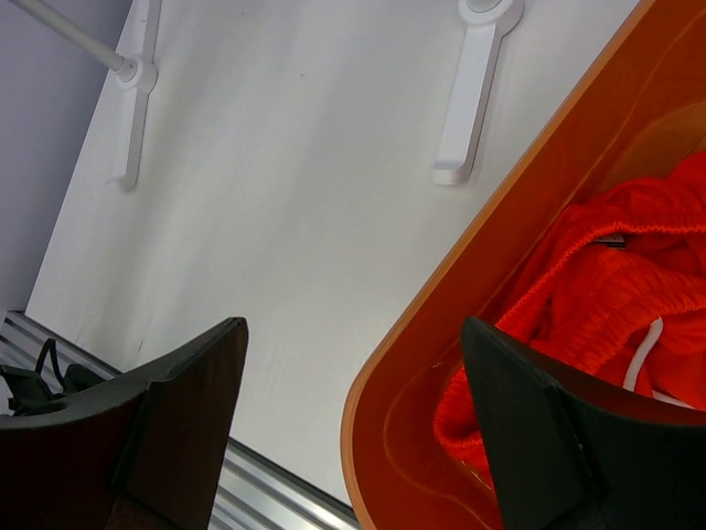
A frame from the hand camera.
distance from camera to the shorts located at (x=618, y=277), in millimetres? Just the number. 238
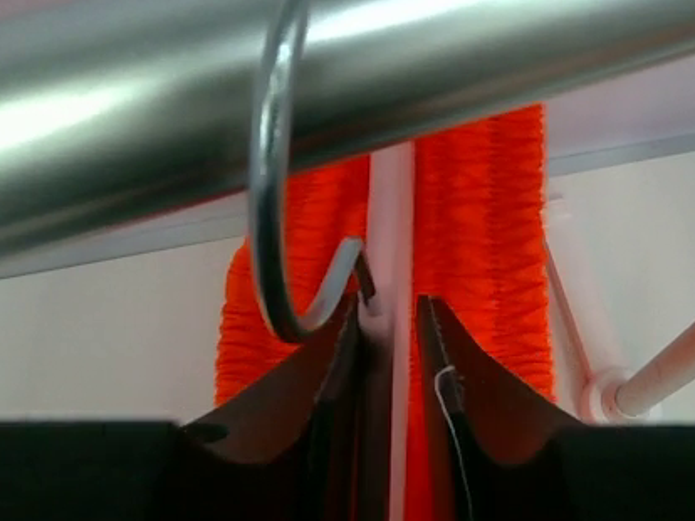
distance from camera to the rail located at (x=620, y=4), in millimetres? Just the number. 92
